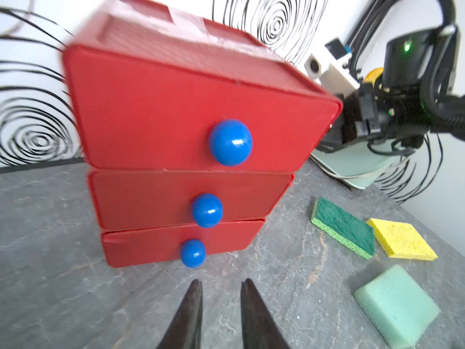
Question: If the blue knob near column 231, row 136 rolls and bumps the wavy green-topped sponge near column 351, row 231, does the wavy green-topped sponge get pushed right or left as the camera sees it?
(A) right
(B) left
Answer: (A) right

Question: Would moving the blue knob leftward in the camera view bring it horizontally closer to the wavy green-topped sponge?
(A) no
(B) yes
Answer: (A) no

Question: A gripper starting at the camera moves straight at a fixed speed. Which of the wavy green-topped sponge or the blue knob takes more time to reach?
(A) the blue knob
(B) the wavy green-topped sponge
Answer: (B) the wavy green-topped sponge

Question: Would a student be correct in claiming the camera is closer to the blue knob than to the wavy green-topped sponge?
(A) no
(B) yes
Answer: (B) yes

